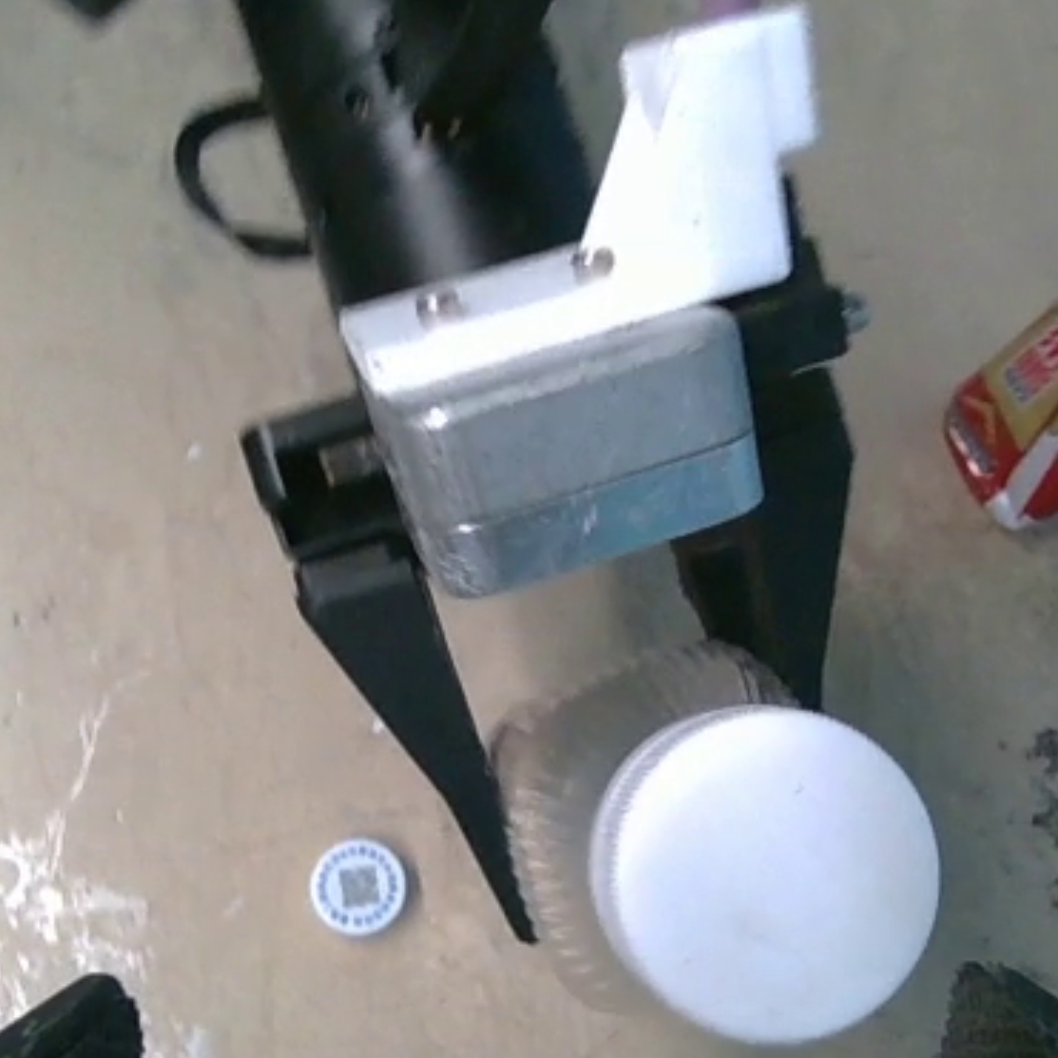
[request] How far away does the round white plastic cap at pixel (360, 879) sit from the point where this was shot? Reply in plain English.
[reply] Relative to the camera, the round white plastic cap at pixel (360, 879) sits at a depth of 34.5cm.
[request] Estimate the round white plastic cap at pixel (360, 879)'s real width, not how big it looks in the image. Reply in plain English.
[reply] The true width of the round white plastic cap at pixel (360, 879) is 2.9cm.
